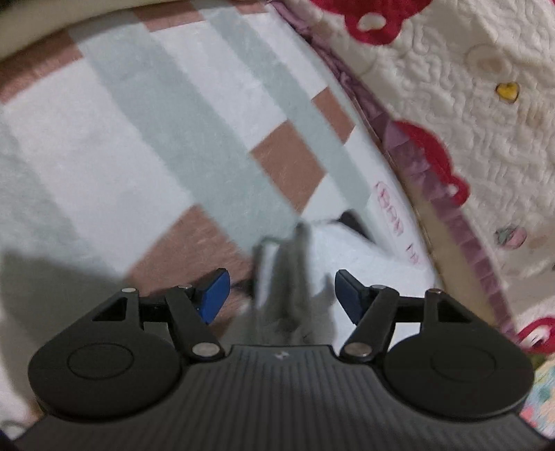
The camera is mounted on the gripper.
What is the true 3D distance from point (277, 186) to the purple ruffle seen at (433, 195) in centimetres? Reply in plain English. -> That's roughly 34.5 centimeters.
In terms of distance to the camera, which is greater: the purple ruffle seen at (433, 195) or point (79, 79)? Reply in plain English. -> I'd go with the purple ruffle seen at (433, 195).
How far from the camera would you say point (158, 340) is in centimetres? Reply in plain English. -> About 6.0 centimeters from the camera.
